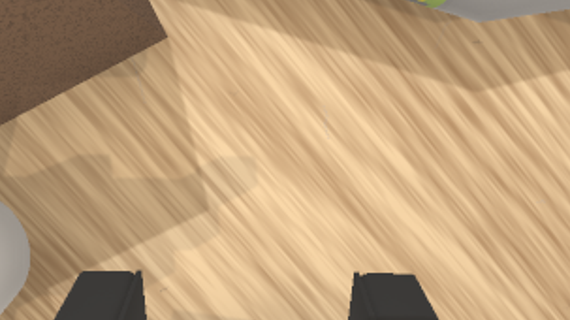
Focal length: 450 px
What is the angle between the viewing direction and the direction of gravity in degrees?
8 degrees
